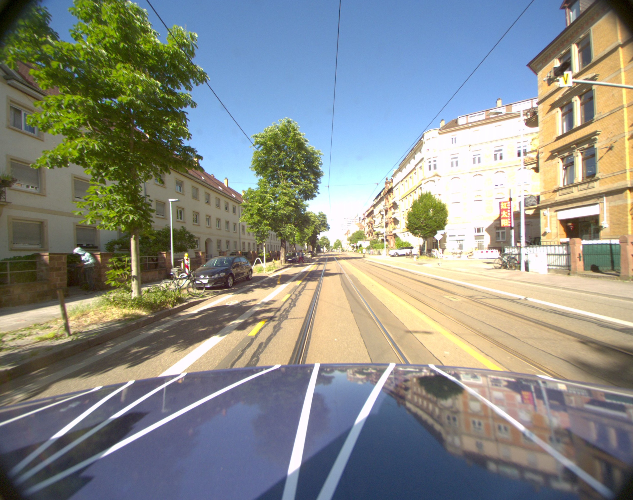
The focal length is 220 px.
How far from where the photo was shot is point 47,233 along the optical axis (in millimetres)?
12223

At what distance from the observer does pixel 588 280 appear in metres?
8.98

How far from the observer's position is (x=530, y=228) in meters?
30.8

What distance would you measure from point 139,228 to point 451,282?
12.3 m

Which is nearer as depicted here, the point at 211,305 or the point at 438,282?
the point at 211,305

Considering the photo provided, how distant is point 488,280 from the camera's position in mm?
11164

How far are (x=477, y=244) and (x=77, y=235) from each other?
143ft

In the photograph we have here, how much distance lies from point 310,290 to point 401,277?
19.9 ft

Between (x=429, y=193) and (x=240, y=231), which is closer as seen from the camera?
(x=429, y=193)

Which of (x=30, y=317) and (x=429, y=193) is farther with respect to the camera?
(x=429, y=193)

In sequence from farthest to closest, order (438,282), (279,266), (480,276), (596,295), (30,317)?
1. (279,266)
2. (480,276)
3. (438,282)
4. (596,295)
5. (30,317)

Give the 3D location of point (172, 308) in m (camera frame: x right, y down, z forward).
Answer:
(-4.24, 1.64, 6.47)

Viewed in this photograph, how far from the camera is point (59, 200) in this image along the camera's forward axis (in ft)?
42.2

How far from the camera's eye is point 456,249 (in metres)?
34.3

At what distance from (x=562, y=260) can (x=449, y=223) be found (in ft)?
87.7

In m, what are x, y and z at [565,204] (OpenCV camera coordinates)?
(17.15, -3.35, 15.41)

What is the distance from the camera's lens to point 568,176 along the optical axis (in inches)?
621

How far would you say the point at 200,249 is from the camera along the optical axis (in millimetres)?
26503

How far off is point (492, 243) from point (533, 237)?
15.1 feet

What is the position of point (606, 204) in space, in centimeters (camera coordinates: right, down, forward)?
(1704, -285, 1314)

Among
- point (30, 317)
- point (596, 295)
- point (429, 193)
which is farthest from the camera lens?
point (429, 193)

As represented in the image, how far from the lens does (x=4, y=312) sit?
21.0 feet

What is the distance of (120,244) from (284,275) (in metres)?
10.8
